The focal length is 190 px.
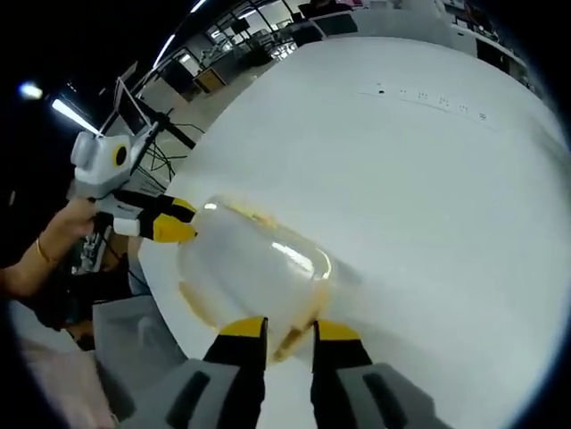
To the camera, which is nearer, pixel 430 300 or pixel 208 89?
pixel 430 300

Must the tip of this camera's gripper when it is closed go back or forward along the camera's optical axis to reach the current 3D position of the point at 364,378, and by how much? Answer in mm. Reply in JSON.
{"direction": "back", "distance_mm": 82}

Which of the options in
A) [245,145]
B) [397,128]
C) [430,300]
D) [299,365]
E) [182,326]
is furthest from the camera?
[245,145]

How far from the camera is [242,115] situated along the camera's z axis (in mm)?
439

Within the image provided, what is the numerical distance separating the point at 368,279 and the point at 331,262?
0.147 ft

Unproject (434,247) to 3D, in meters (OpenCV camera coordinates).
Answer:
(0.151, 0.018, 0.148)

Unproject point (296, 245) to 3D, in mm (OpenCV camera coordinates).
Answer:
(11, 18, 210)

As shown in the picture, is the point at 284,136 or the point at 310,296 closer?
the point at 310,296

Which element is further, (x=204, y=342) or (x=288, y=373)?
(x=204, y=342)

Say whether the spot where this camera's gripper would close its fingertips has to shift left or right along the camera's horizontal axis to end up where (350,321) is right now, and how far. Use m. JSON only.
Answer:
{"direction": "right", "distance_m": 0.051}

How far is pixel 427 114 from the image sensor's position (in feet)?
0.646

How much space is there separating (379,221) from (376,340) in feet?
0.408

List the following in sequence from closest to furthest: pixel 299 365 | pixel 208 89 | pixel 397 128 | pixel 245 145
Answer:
pixel 299 365 < pixel 397 128 < pixel 245 145 < pixel 208 89

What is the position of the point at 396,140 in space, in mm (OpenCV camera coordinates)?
(153, -124, 210)

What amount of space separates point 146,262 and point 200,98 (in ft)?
18.354

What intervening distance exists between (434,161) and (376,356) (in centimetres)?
23.7

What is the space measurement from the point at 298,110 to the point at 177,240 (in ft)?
1.089

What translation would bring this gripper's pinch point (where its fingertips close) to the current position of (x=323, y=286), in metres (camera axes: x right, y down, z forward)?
(0.026, 0.003, 0.056)

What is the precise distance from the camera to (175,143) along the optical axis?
9.436 feet

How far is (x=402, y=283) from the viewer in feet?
0.501

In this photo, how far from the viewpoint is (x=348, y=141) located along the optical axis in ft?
0.804

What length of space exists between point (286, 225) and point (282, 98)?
0.352 m

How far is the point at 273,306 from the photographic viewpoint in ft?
0.605

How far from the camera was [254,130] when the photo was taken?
0.370 m

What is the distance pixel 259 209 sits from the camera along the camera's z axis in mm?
269

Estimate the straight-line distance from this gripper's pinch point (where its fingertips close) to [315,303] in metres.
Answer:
0.052

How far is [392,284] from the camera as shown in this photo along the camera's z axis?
0.158m
